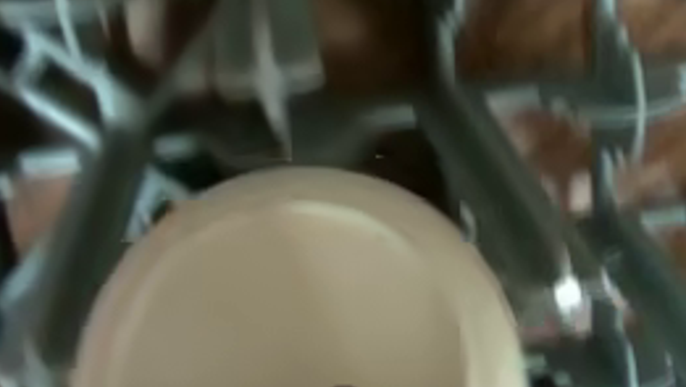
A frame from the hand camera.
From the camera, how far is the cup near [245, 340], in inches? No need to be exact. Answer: approximately 4 in
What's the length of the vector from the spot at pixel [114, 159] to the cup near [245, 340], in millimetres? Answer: approximately 78 mm
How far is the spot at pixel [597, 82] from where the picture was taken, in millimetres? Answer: approximately 194 mm
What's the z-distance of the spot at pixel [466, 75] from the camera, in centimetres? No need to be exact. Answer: approximately 20 cm
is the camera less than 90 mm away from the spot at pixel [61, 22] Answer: no
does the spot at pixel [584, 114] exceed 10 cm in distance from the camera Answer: yes
